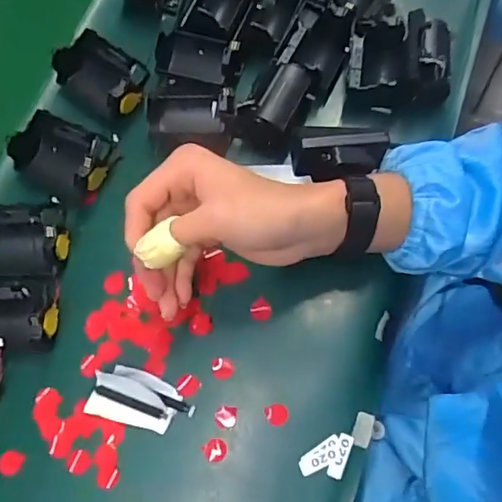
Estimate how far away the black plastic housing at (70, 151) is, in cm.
43.6
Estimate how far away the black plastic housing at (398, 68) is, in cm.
46.3
